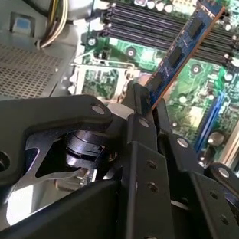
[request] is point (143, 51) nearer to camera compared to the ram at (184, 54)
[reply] no
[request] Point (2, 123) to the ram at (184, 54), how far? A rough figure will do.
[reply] 88 millimeters
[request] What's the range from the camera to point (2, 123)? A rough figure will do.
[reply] 82 millimeters
